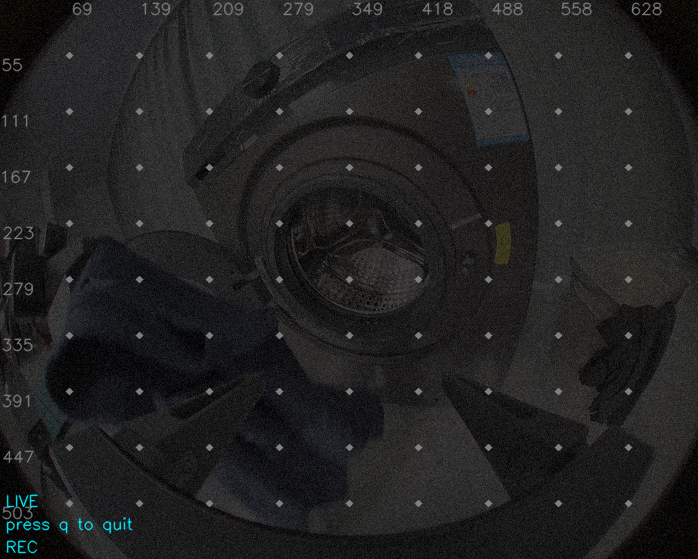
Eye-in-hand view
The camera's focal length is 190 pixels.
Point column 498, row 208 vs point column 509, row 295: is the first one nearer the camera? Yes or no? yes
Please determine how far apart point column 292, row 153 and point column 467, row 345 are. ~42.9 centimeters
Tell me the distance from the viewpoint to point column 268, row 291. ~41.5 centimeters
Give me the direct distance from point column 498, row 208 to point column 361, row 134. ~18.8 centimeters
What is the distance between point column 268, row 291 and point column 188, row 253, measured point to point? ~18.8 centimeters
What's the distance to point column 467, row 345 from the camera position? ~29.9 centimeters
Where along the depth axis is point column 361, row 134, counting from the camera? ~19.6 centimeters
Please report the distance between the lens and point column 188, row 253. ~28.8 centimeters
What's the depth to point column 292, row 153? ~23.8 centimeters
